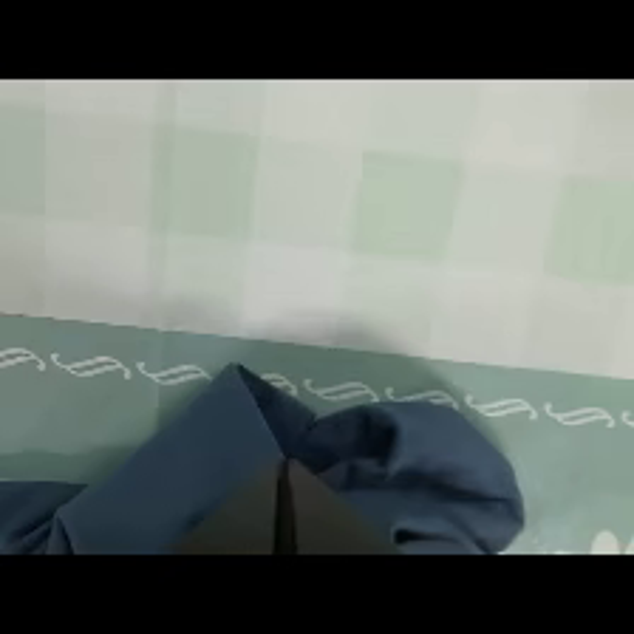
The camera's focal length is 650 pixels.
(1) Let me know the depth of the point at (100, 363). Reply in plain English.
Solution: Roughly 10.9 in.
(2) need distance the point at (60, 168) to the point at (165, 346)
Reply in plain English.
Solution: It's about 3.2 in.
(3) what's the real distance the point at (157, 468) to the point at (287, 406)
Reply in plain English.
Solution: Best guess: 2.4 in.
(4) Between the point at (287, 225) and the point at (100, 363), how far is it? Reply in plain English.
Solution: My estimate is 3.9 in.
